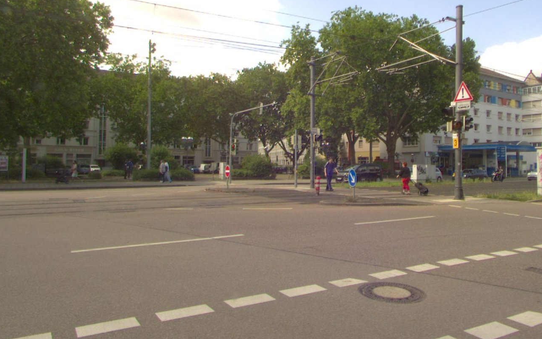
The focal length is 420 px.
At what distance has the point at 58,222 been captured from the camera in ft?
32.4

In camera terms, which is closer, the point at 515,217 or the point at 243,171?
the point at 515,217

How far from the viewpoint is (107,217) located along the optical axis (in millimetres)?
10866

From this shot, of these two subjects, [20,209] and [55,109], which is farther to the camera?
[55,109]

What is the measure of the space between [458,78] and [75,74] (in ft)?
126

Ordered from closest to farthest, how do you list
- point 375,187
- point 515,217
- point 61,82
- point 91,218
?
point 91,218 < point 515,217 < point 375,187 < point 61,82

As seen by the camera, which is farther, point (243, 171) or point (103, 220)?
point (243, 171)

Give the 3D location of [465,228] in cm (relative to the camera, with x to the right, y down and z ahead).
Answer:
(462, 136, 967)

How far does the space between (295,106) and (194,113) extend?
1944 centimetres

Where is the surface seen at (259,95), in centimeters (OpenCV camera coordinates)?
(-173, -1157, 6746)

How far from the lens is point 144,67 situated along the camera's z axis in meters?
66.8

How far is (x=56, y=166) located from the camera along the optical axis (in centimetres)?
4844

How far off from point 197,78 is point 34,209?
64776 millimetres

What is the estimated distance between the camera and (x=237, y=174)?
39.8m

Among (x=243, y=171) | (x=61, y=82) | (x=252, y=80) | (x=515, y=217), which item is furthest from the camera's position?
(x=252, y=80)

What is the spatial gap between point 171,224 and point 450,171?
230 ft

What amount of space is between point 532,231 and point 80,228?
1027 cm

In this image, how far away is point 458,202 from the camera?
15.4 meters

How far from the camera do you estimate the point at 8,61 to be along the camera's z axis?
2838 centimetres

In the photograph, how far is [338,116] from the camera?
53.0 meters

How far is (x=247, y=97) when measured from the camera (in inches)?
2835

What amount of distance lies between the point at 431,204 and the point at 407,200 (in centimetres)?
175

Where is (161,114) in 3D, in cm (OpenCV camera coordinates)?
(-1585, -779, 6135)
